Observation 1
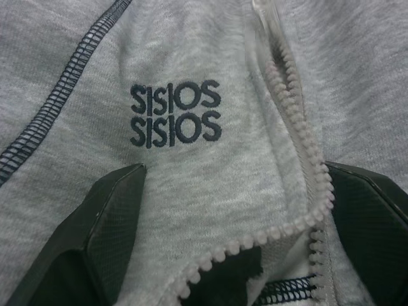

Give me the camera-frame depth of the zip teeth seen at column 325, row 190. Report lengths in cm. Roughly 8.1 cm.
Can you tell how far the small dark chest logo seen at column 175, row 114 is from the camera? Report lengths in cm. Roughly 10.2 cm.
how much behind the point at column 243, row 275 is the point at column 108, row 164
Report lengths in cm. Roughly 2.5 cm.
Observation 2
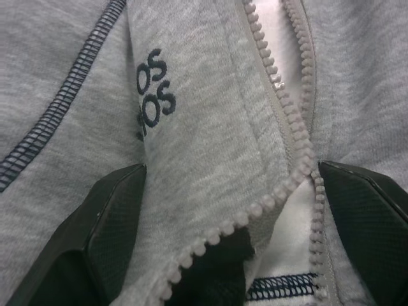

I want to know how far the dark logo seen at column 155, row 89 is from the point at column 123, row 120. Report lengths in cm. Roughly 2.0 cm.
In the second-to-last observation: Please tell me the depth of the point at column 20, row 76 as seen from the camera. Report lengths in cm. Roughly 8.5 cm.
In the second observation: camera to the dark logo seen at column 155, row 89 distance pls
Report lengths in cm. Roughly 9.5 cm.
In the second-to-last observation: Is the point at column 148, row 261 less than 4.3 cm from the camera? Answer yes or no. No.
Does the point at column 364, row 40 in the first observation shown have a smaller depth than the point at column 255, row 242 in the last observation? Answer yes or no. No.
